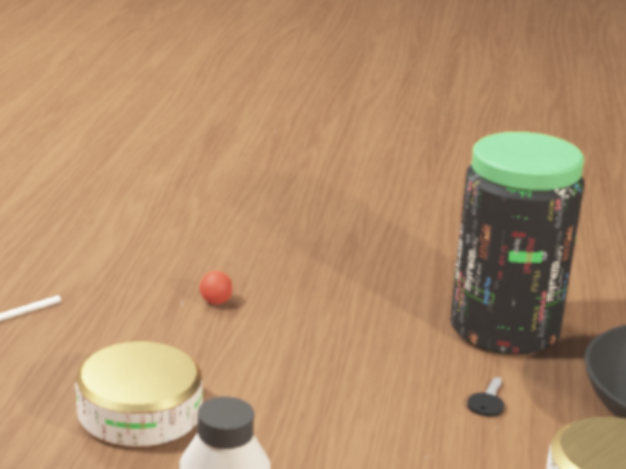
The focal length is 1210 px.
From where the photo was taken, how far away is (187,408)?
0.792 meters

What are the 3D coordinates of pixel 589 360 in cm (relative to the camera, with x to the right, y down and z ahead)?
(18.7, 8.6, 85.1)

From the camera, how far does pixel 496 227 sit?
874 mm

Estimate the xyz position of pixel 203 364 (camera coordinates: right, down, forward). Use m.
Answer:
(-0.080, 0.095, 0.885)

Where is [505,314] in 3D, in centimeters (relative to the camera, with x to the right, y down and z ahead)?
(13.8, 5.8, 89.9)

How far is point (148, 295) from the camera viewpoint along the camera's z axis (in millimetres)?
974

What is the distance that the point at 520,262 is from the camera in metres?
0.879

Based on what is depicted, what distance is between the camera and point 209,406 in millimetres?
641

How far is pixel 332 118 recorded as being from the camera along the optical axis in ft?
4.427

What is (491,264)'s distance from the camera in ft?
2.910

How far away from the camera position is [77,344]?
90.0cm

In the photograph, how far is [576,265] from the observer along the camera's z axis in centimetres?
105.6
